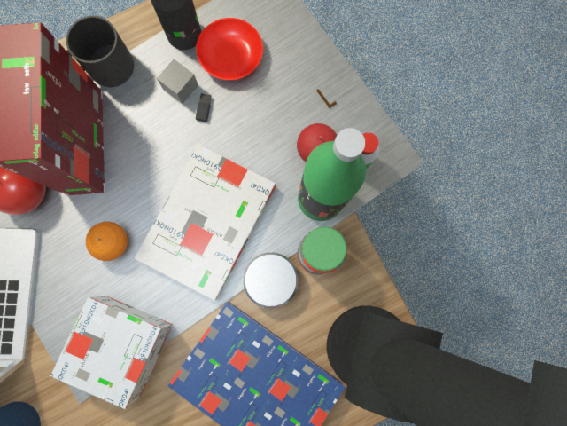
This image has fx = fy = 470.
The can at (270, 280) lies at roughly 71 cm from the camera.
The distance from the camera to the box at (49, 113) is 58 cm.
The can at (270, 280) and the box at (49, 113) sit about 38 cm from each other.
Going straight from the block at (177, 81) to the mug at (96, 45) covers 16 cm.
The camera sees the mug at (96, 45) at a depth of 78 cm.
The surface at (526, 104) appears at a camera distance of 145 cm.
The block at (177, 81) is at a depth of 74 cm.
